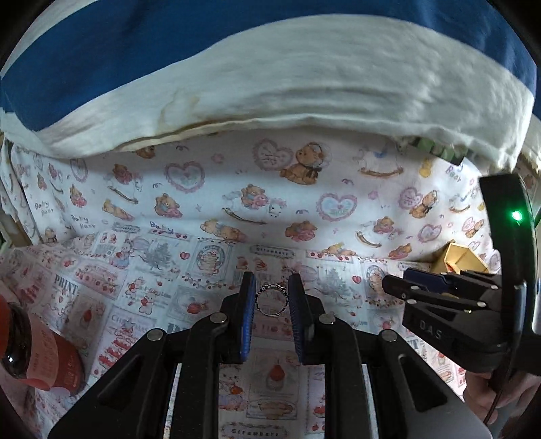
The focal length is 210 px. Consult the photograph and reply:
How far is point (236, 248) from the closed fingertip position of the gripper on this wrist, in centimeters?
8.3

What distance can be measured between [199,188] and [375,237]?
18.4cm

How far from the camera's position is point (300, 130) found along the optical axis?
0.429 ft

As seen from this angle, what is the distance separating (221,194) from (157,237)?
0.311ft

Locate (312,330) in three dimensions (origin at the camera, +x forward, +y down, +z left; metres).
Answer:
(0.076, 0.043, -0.018)

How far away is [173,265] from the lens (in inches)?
7.15

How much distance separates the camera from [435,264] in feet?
0.681

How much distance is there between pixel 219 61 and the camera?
63 mm

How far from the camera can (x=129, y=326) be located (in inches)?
5.06

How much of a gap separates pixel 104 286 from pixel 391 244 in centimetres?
30.9

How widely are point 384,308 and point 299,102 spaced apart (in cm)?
19.9

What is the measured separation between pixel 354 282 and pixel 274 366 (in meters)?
0.117

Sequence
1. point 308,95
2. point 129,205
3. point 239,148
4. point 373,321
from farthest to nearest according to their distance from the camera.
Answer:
1. point 129,205
2. point 373,321
3. point 239,148
4. point 308,95

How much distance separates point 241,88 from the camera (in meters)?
0.066

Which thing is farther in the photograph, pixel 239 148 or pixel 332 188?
pixel 332 188

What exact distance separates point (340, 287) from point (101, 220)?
0.290 metres

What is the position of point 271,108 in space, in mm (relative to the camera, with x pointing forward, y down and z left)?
(70, -44, -1)

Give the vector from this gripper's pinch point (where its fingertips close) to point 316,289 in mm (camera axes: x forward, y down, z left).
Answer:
(54, 25, -44)

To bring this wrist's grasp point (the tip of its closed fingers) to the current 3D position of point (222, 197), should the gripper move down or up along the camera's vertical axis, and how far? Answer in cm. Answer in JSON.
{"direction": "up", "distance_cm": 5.9}

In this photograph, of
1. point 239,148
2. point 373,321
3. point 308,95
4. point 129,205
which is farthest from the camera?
point 129,205

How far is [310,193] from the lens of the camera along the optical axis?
0.556ft

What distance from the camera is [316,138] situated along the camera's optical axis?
134 mm

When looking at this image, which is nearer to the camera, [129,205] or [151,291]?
[151,291]

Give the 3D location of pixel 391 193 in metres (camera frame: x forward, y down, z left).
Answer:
(0.161, -0.028, -0.109)

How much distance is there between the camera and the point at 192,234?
21.0cm

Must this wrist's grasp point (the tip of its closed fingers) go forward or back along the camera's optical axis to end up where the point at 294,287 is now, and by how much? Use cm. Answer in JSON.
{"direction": "back", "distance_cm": 2.3}

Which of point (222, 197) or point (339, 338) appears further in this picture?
point (222, 197)
